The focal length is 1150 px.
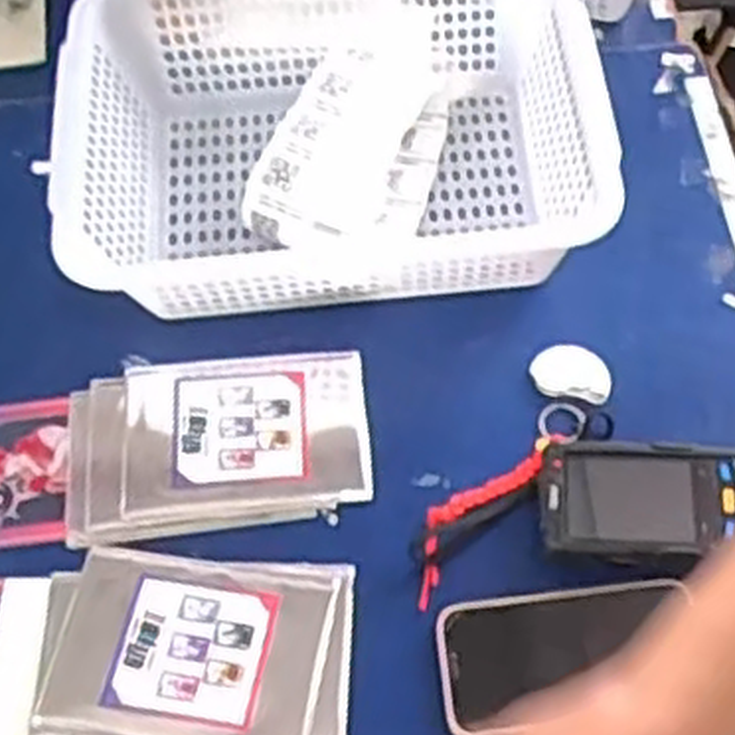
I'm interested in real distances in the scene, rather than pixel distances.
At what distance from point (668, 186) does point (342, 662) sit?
0.426m

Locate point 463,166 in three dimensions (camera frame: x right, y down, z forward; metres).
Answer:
(0.072, -0.151, 0.864)

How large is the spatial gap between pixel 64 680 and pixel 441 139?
464 millimetres

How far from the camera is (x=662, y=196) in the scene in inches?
33.36

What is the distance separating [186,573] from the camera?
70.7 centimetres

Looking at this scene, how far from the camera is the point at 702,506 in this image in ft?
2.229

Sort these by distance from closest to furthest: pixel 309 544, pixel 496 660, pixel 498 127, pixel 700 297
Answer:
pixel 496 660, pixel 309 544, pixel 700 297, pixel 498 127

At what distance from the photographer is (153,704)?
661 mm

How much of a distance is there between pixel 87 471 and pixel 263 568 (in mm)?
132

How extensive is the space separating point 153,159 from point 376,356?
237 mm

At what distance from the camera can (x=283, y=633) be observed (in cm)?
68.3

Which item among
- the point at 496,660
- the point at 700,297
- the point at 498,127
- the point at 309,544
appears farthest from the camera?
the point at 498,127

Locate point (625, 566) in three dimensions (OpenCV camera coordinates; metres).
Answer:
(0.153, 0.118, 0.676)

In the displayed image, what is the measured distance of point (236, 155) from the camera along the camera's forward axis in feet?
2.910

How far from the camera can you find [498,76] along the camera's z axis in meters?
0.887

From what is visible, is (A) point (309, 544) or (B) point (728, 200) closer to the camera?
(A) point (309, 544)

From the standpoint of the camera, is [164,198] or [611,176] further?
[164,198]

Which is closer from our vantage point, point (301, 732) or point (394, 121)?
point (301, 732)

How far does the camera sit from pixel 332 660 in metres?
0.680

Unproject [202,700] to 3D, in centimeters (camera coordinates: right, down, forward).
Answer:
(-9.3, 18.8, 66.2)

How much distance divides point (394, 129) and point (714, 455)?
13.54 inches

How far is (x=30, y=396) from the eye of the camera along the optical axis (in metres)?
0.791

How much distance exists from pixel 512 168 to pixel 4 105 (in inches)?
15.66
